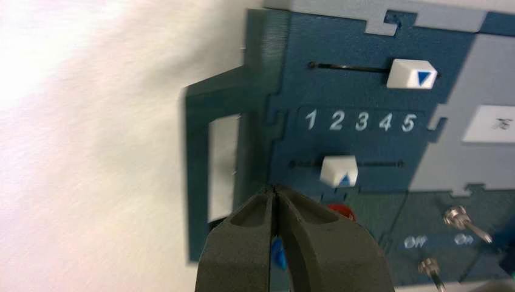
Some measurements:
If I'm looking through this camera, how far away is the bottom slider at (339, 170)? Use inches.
5.5 inches

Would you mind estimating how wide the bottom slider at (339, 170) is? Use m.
0.019 metres

